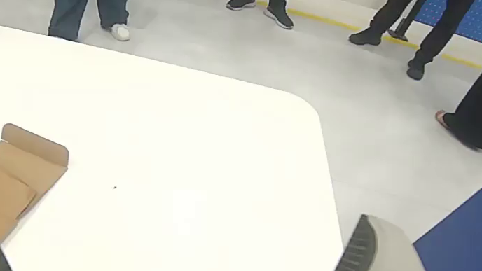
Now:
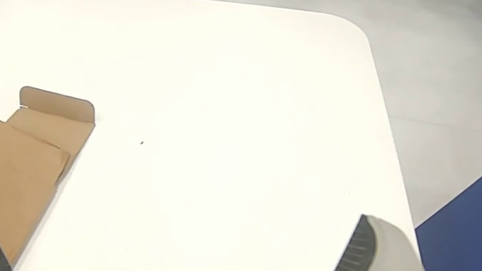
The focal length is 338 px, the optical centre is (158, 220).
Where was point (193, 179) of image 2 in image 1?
[154, 225]
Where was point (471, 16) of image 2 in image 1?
[414, 100]
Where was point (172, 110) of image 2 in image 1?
[140, 160]
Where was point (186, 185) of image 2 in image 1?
[147, 229]
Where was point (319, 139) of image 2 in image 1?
[267, 199]
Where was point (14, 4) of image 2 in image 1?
[3, 45]
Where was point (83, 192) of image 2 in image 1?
[49, 227]
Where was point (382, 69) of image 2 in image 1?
[334, 140]
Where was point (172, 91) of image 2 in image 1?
[142, 143]
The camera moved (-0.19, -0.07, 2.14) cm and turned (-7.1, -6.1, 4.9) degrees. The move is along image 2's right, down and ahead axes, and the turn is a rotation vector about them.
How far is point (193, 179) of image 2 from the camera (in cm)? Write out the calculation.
Match in image 1: (154, 225)
Lens distortion: small
Without the rotation = (154, 225) rotated by (7.1, 6.1, -4.9) degrees = (189, 182)
Shift in x = 189 - 193 = -4 px, too small to triangulate
Depth by eye ≈ 28.2 cm
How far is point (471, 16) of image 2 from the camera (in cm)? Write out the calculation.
Match in image 1: (414, 100)
Lens distortion: too large to triangulate
Depth by eye ≈ 170.2 cm
